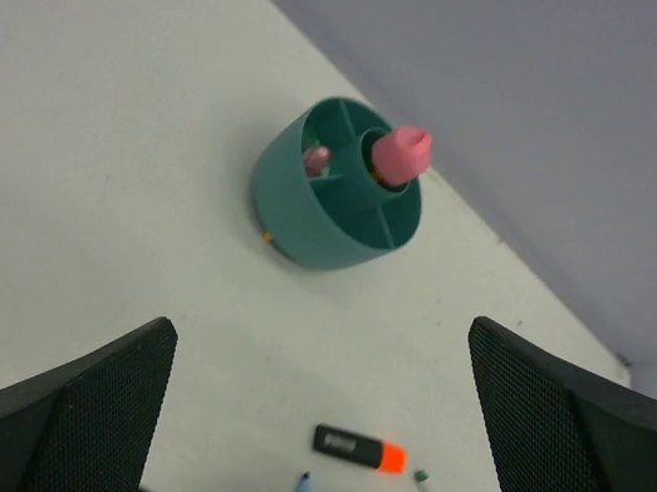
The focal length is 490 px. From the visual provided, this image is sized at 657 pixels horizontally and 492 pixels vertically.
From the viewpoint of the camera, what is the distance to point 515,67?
573 millimetres

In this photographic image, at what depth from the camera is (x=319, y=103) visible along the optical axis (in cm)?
43.2

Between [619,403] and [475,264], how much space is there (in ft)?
2.04

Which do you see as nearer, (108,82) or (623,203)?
(108,82)

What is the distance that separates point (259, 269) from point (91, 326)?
6.03 inches

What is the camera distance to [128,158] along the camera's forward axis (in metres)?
0.41

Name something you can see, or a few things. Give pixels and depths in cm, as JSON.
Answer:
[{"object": "organiser", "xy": [323, 224], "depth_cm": 40.5}]

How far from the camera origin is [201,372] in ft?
1.28

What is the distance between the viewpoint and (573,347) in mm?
801

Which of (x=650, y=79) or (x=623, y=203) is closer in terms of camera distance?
(x=650, y=79)

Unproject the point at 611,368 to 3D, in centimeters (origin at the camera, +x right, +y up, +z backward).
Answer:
(52.1, -22.6, -87.1)

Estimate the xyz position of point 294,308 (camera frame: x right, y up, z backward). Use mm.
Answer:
(-32, -60, -467)

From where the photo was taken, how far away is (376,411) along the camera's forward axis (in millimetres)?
491

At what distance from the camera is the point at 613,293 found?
811 millimetres

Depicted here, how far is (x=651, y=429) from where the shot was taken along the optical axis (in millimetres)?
67

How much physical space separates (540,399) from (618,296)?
84.7 centimetres

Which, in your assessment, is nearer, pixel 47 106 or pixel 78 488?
pixel 78 488

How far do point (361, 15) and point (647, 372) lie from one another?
2.839 feet
